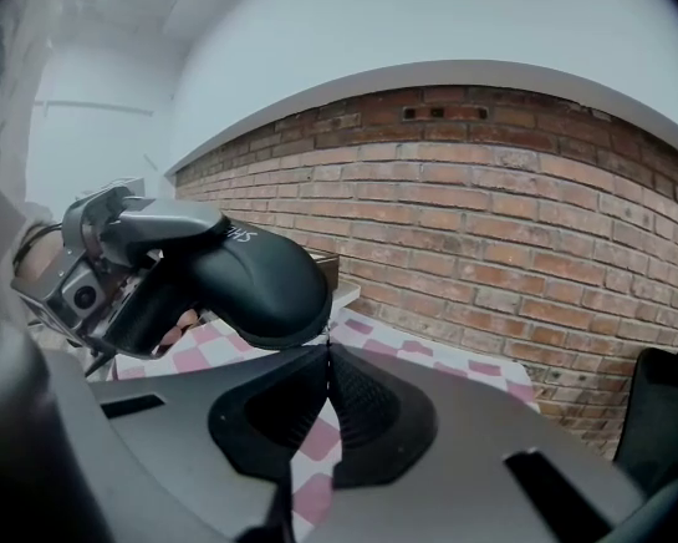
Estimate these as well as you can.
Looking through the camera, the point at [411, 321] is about 21 inches away.
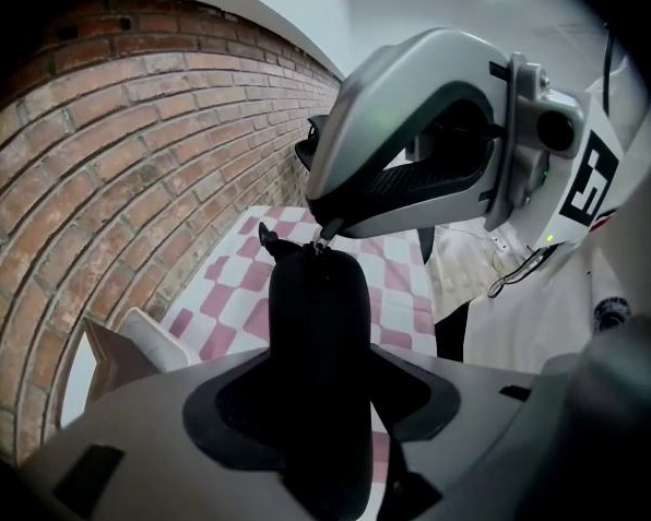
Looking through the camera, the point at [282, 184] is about 32 inches away.
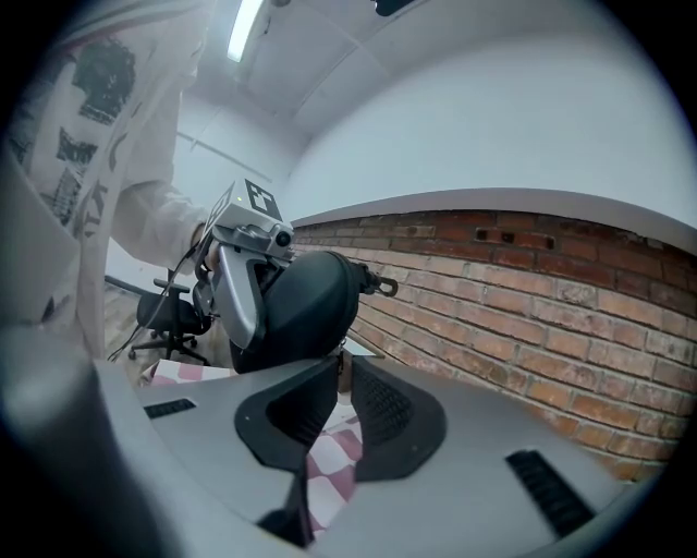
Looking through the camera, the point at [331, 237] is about 40 inches away.
